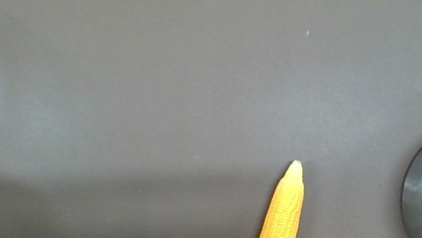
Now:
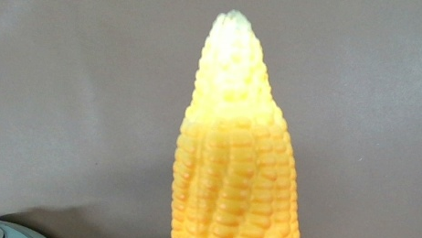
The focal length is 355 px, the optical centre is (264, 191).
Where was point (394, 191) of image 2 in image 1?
[218, 186]
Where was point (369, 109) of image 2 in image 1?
[206, 122]
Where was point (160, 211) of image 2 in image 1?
[40, 175]
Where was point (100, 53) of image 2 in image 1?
[9, 43]
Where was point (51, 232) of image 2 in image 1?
out of view
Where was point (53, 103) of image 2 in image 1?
out of view
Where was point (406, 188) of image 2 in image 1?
[228, 184]
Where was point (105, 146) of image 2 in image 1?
[2, 115]
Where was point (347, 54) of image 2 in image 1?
[195, 79]
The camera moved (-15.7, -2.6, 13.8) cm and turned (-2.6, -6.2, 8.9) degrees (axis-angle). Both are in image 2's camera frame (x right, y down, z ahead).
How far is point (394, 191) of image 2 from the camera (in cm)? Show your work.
Same point in image 1: (218, 186)
Lens distortion: small
With the camera's turn undone = (218, 186) rotated by (2.6, 6.2, -8.9) degrees = (255, 174)
Disparity in x = 255 − 394 = -139 px
Pixels from centre = 255 − 264 = -9 px
Depth = (focal length × move right − pixels from centre × move ahead) / disparity = (355 × (-15.7) − (-9) × 13.8) / (-139) = (-5573.5 − (-124.2)) / (-139) = -5449.3 / (-139) = 39.2 cm
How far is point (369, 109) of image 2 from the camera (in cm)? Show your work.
Same point in image 1: (206, 122)
Lens distortion: small
With the camera's turn undone = (206, 122) rotated by (2.6, 6.2, -8.9) degrees = (233, 113)
Disparity in x = 233 − 369 = -136 px
Pixels from centre = 233 − 264 = -31 px
Depth = (focal length × move right − pixels from centre × move ahead) / disparity = (355 × (-15.7) − (-31) × 13.8) / (-136) = (-5573.5 − (-427.8)) / (-136) = -5145.7 / (-136) = 37.8 cm
